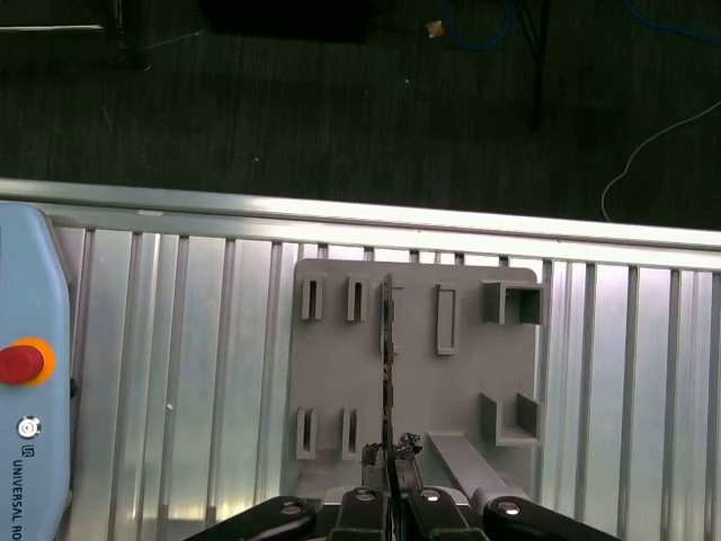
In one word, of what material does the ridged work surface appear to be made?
Metal
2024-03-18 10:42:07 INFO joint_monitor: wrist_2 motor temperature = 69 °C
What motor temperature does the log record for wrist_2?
69 °C
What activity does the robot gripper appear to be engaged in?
The gripper appears to be positioned over a grey fixture plate, possibly to pick up or place a part.
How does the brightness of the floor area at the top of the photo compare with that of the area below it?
Much darker
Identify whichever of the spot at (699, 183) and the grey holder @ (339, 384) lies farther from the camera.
the spot at (699, 183)
